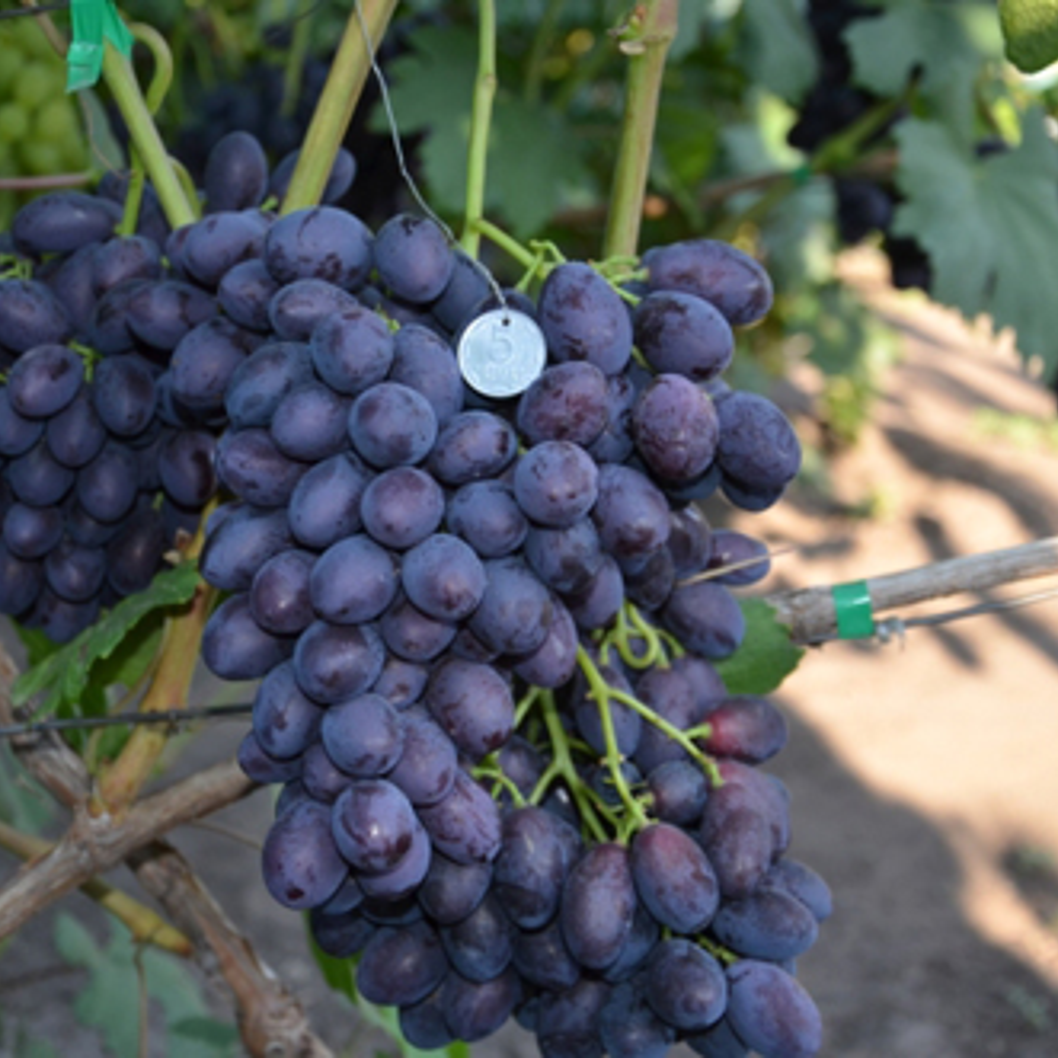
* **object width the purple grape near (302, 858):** 26 mm
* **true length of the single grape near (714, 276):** 36 mm
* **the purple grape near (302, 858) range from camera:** 542 mm
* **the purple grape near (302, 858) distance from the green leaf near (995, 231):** 639 mm
